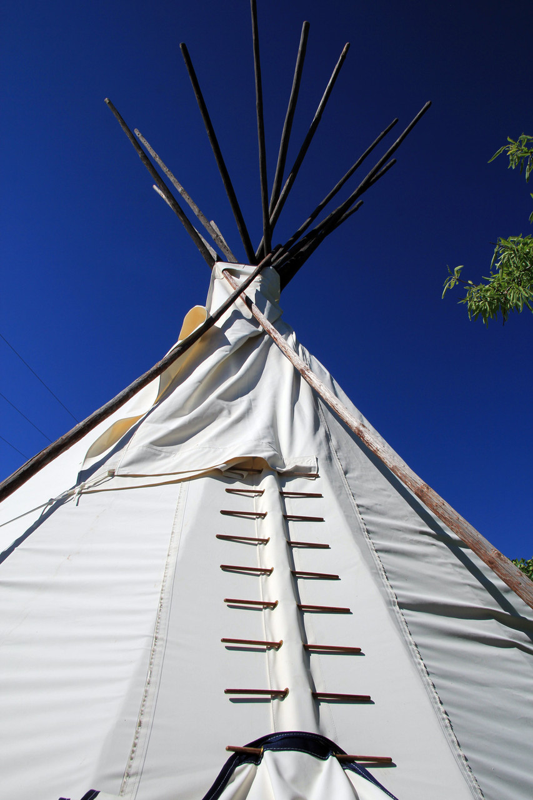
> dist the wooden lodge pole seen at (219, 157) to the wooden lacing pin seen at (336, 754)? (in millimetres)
2858 millimetres
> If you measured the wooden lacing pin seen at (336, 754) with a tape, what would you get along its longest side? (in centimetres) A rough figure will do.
34 centimetres
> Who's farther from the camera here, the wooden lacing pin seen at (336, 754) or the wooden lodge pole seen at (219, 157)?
the wooden lodge pole
